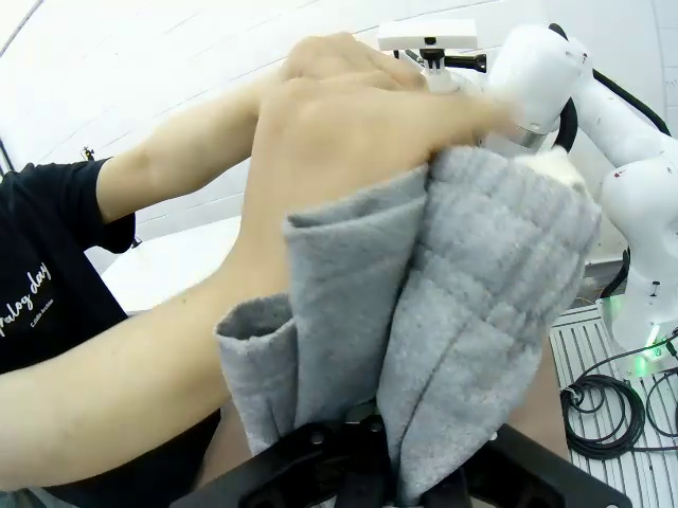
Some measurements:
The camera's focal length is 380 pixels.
How far do you reckon the spot at pixel (100, 69) is from the spot at pixel (604, 466), in cm? Roughly is fine. Say it as you would aloud.
Two hundred fifty-three centimetres.
What's the z-distance of the spot at pixel (411, 391) from the camera, in cm? Roughly is fine. Say it as you would aloud.
Nine centimetres.
Determine the distance from the spot at pixel (519, 292) to the spot at pixel (497, 419). Answer in cm. Roughly is fine. Say it as you would aloud.
Three centimetres.
